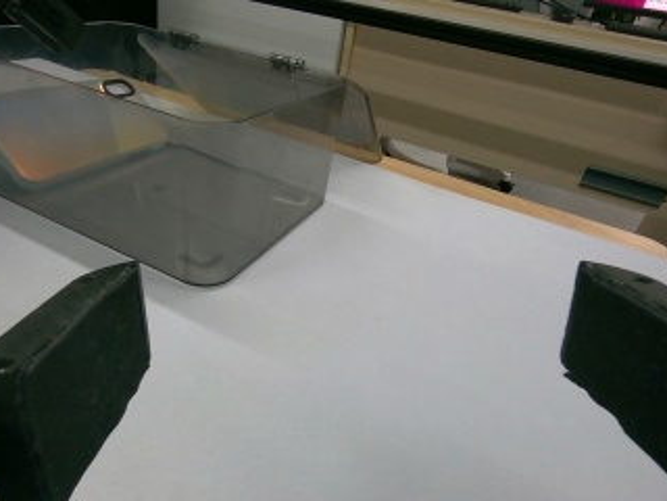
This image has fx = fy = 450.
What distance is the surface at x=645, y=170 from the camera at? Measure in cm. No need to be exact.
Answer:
124 centimeters or so.
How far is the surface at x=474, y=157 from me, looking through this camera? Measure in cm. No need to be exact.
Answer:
It's about 143 centimeters away.
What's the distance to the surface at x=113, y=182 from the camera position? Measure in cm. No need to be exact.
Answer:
Its depth is about 24 centimeters.
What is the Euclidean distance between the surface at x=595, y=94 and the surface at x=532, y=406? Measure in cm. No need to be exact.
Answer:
124 centimeters or so.
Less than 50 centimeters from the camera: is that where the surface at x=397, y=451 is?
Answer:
yes
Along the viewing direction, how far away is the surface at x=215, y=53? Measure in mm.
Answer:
Roughly 373 millimeters from the viewpoint.
